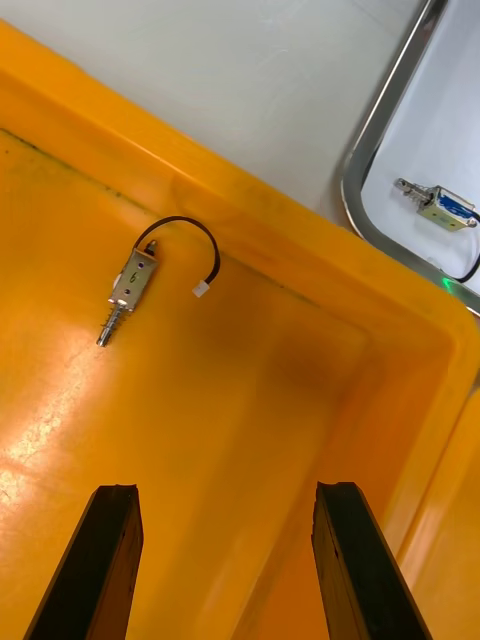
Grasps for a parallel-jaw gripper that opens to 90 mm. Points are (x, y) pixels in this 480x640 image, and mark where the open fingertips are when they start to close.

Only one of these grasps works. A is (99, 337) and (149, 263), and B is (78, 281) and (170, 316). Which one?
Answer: B

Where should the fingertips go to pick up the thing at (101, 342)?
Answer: [[91, 284], [155, 315]]

